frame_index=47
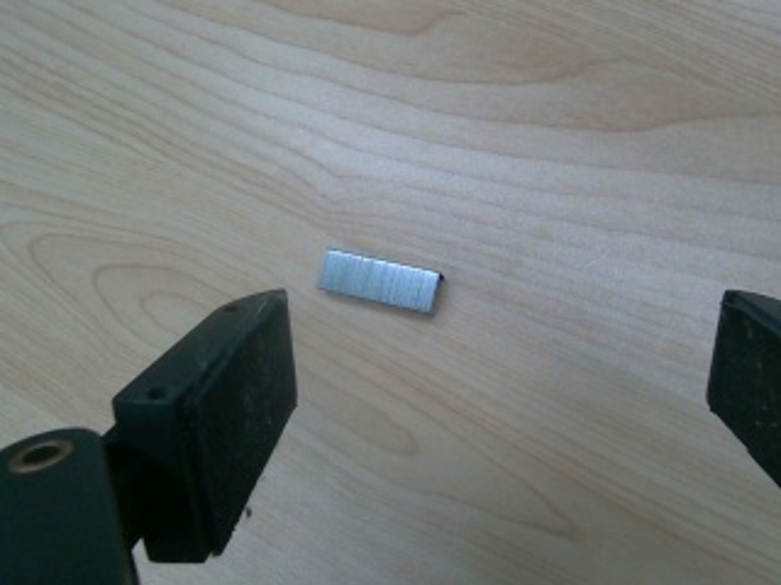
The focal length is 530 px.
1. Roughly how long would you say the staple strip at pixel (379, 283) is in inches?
1.4 inches.
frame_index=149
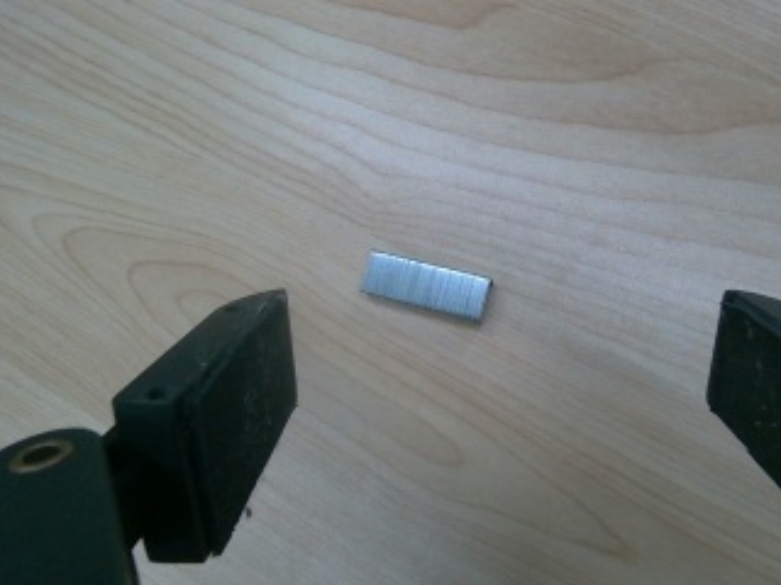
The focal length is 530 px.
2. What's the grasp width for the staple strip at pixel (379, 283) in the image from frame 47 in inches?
0.4 inches.
